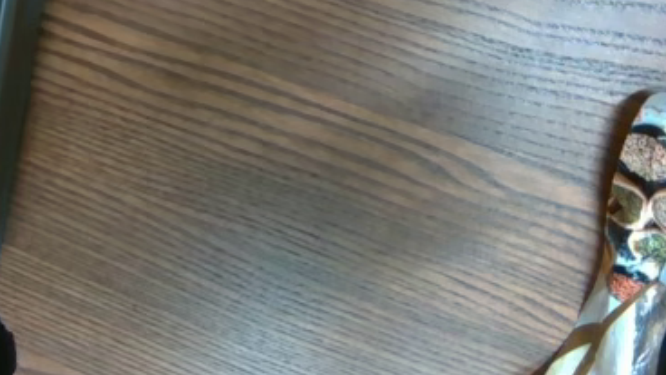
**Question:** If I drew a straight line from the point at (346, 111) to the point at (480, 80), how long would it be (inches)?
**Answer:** 2.1 inches

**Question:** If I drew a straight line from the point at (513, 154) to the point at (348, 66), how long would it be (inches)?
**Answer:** 2.9 inches

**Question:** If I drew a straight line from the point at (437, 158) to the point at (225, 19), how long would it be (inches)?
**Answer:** 4.0 inches

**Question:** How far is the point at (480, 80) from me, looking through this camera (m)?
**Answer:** 0.226 meters

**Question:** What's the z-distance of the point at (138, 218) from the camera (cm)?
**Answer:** 25.6 centimeters

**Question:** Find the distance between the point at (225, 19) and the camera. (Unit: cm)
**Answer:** 23.0 centimeters

